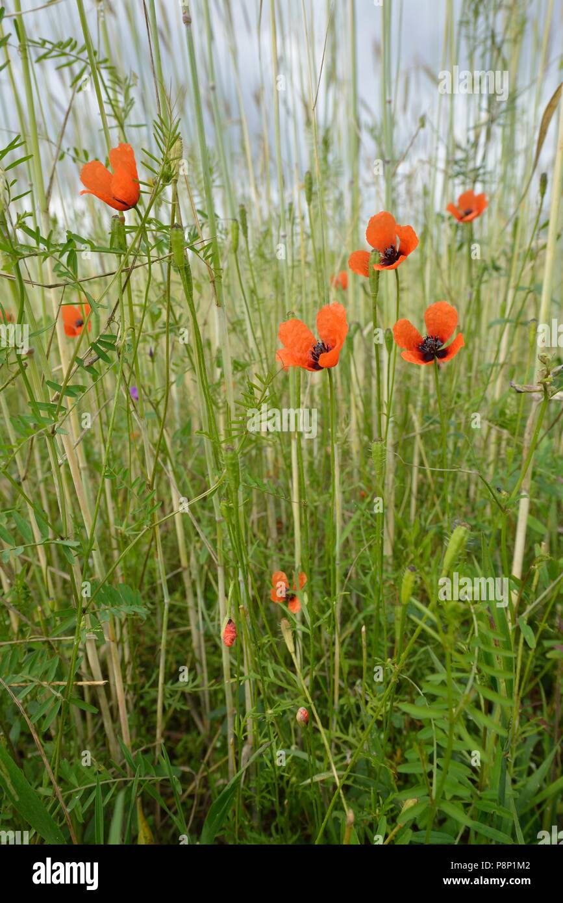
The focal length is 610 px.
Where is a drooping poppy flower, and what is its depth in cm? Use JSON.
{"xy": [308, 342], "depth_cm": 26.0}
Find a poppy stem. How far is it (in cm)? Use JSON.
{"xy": [333, 534], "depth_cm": 27.8}
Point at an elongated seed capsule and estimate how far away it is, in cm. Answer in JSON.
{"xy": [379, 460], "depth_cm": 23.3}
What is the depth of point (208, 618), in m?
0.360
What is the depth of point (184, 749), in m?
0.374
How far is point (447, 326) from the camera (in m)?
0.278
